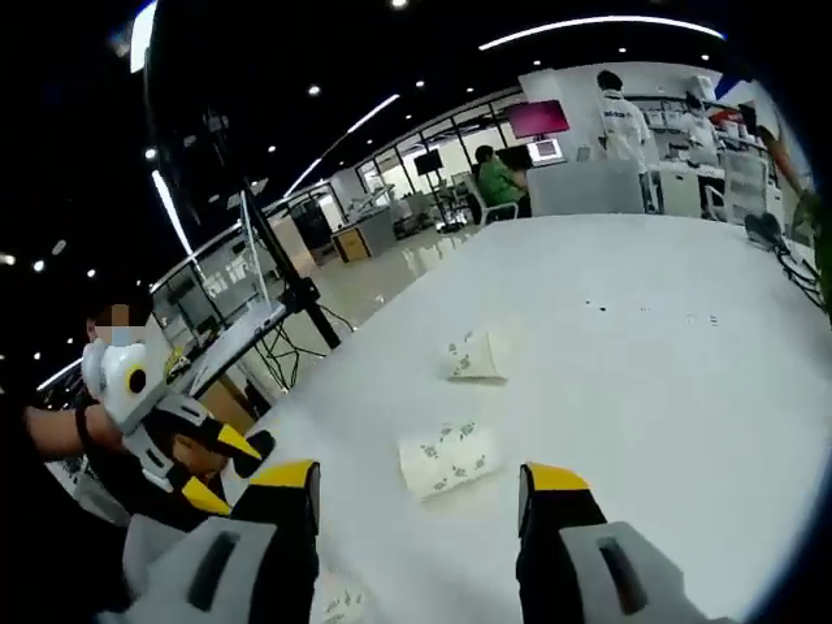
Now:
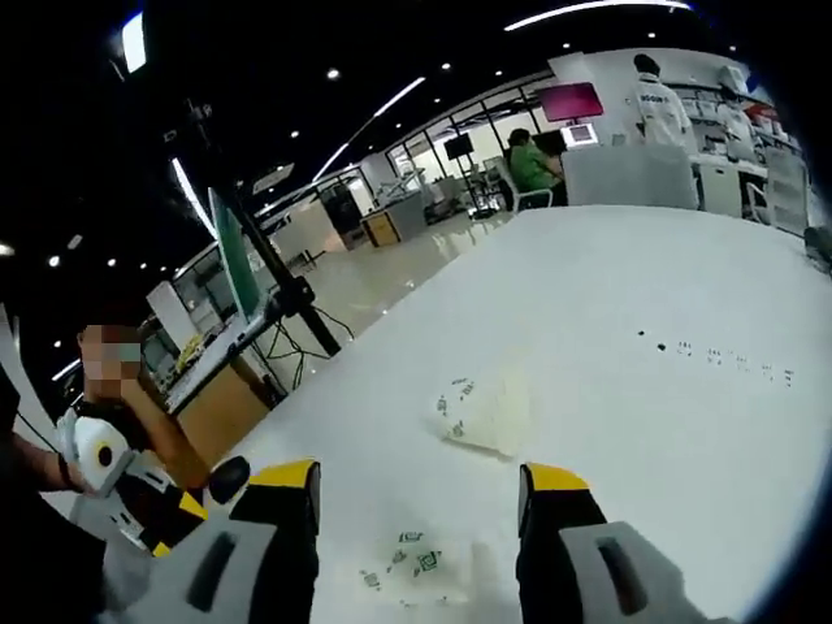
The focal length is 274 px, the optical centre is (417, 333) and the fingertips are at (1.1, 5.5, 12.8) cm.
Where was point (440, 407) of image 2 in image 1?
[450, 349]
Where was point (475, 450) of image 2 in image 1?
[476, 382]
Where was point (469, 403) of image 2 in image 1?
[471, 344]
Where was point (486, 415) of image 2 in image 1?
[482, 352]
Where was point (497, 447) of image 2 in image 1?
[492, 375]
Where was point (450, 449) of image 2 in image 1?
[456, 385]
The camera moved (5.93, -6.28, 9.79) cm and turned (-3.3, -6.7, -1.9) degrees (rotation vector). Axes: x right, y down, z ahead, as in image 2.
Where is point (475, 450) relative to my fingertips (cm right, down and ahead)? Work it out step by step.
Match in image 1: (476, 382)
Lens distortion: too large to triangulate
Depth by eye ~ 24.6 cm
Right of the camera ~ 5.6 cm
Down from the camera ~ 11.4 cm
Offset = (right, down, depth) - fingertips = (5.6, 11.4, 24.6) - (1.1, 5.5, 12.8) = (4.5, 5.9, 11.8) cm
Would closing now pinch that exact spot? no
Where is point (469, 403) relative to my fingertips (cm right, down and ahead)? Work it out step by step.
Match in image 1: (471, 344)
Lens distortion: small
With the camera's turn undone = (471, 344) rotated by (3.3, 6.7, 1.9) degrees = (505, 331)
Disparity in y = 331 - 403 = -72 px
Pixels from centre = 331 - 333 = -2 px
Depth = (focal length * move down - pixels from centre * move ahead) / disparity = (274 * (-6.28) - (-2) * 9.79) / (-72) = (-1720.72 - (-19.58)) / (-72) = -1701.14 / (-72) = 23.6 cm
Right of the camera ~ 4.7 cm
Down from the camera ~ 6.2 cm
Offset = (right, down, depth) - fingertips = (4.7, 6.2, 23.6) - (1.1, 5.5, 12.8) = (3.6, 0.7, 10.8) cm
Would closing now pinch that exact spot? no
